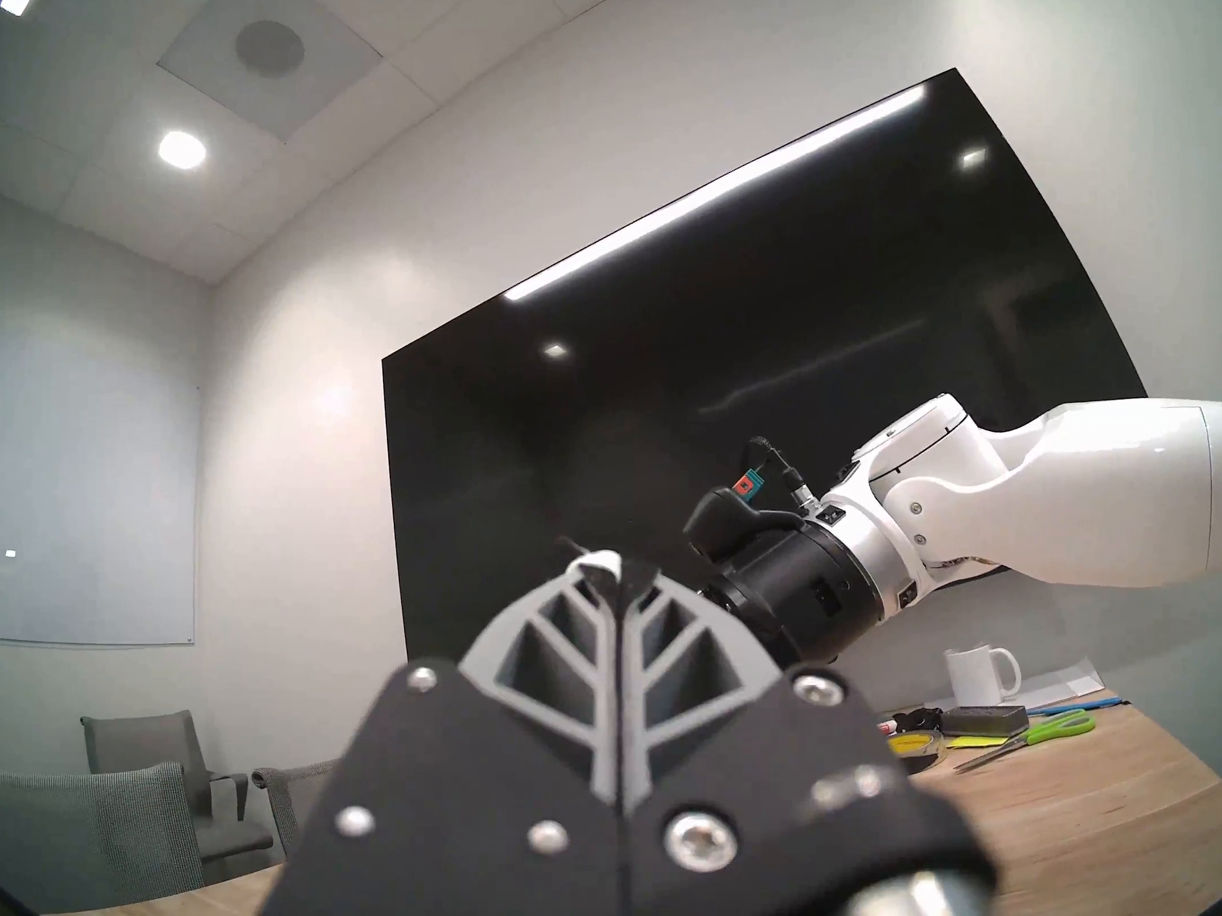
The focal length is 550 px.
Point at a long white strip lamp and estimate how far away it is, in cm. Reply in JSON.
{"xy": [829, 133], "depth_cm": 112.3}
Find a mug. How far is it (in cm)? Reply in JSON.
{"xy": [970, 667], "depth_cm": 82.3}
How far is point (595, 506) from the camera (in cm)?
118.8
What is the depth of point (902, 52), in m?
1.201
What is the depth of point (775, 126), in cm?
132.9
